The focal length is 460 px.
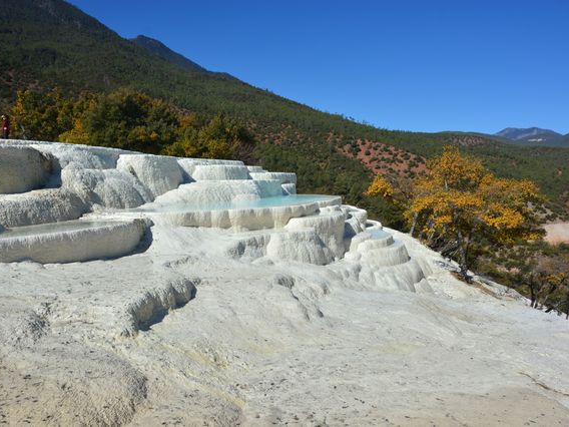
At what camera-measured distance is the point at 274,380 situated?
5.30 m

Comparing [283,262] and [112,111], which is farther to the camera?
[112,111]

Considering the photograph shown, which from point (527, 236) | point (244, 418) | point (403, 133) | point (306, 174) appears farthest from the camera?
point (403, 133)

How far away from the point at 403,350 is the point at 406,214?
12.3 meters

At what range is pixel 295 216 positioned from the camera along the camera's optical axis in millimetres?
11567

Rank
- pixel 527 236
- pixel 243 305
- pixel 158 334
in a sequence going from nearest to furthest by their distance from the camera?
pixel 158 334 → pixel 243 305 → pixel 527 236

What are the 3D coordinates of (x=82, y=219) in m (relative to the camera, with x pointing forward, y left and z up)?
(9.87, 4.31, -0.12)

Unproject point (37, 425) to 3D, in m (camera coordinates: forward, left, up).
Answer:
(3.64, 1.94, -1.66)

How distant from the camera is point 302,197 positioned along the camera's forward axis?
1519 centimetres

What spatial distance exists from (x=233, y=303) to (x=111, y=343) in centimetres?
226

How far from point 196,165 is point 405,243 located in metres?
7.38

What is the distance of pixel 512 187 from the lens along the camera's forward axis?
640 inches

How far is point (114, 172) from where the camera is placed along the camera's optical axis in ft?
37.9

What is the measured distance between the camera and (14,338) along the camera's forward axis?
4698 mm

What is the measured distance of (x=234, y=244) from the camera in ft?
30.8

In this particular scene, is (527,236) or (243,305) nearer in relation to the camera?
(243,305)

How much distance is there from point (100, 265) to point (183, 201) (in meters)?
4.90

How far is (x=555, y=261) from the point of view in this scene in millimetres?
16593

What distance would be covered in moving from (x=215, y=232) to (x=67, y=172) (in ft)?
12.3

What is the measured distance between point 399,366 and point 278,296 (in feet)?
7.58

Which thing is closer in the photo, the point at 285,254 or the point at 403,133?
the point at 285,254

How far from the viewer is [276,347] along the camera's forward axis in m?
6.30

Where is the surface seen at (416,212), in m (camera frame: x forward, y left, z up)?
(17.95, -5.23, 0.02)
